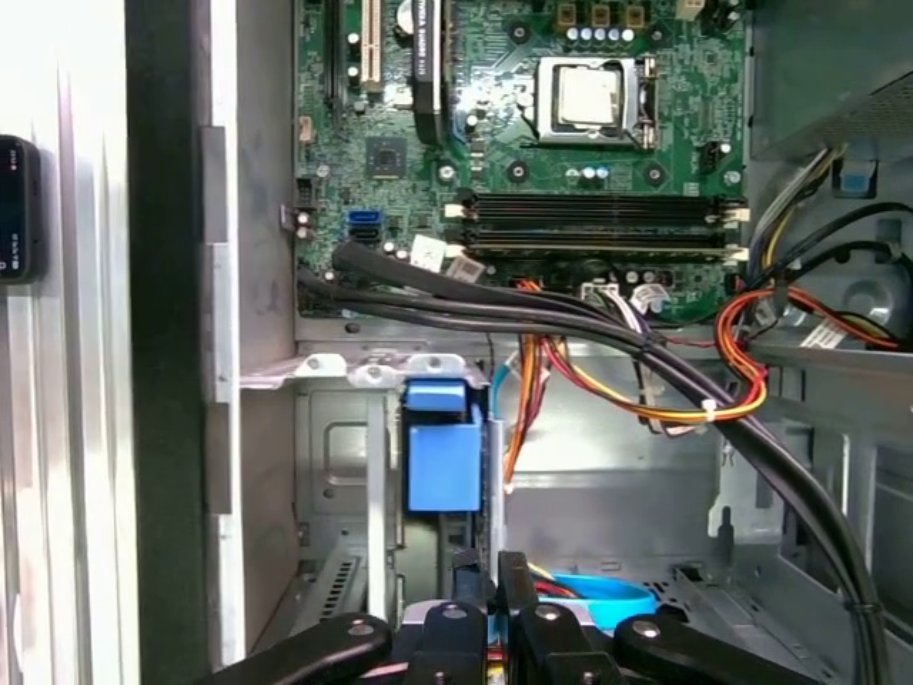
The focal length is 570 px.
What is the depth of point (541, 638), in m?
0.100
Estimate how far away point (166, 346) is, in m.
0.149
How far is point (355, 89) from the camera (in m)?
0.299
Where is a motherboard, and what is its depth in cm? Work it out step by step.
Location: (490, 141)
Edges: (297, 161), (742, 161)
Size in pixels = 742 - 297 = 445 px
True size ~ 24.3 cm
Depth = focal length * true size / size in pixels = 570 * 24.3 / 445 = 31.1 cm
